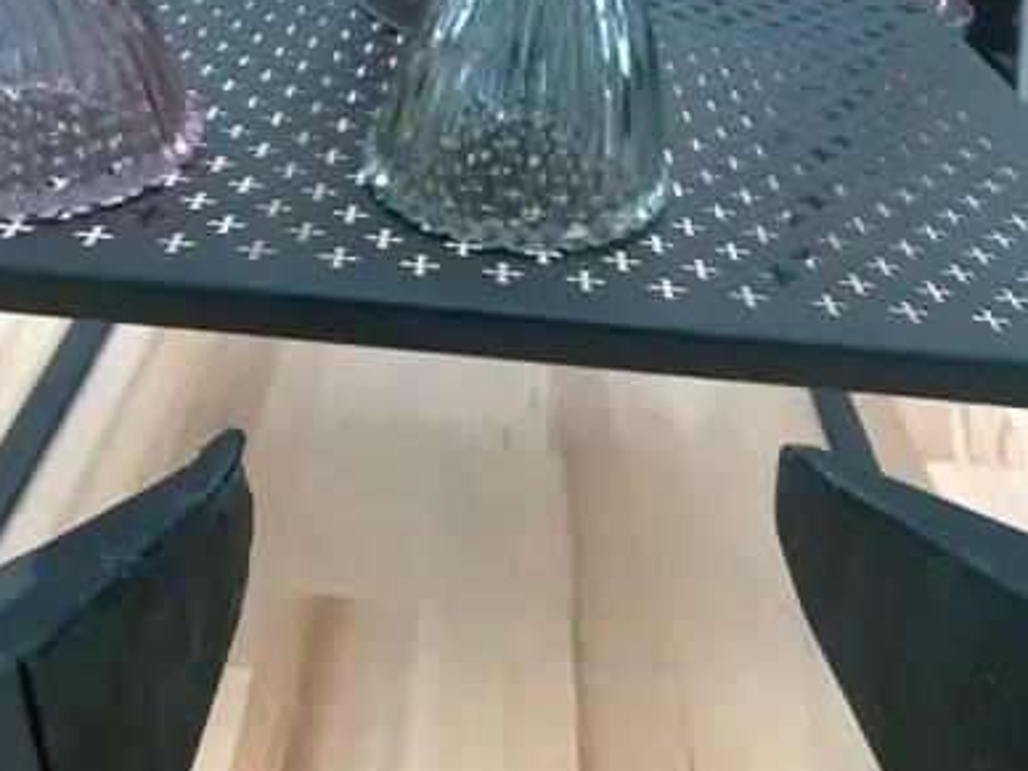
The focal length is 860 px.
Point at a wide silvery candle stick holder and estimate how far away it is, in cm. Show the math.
Position in the image: (512, 152)
Opposite edges: (403, 62), (654, 48)
Apparent span = sqrt((654 - 403)**2 + (62 - 48)**2) = 251 px
True span ~ 5.0 cm
Depth = focal length * true span / apparent span = 860 * 5.0 / 251 = 17.1 cm
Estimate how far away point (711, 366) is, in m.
0.16
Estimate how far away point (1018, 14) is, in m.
0.60
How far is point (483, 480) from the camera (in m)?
0.30
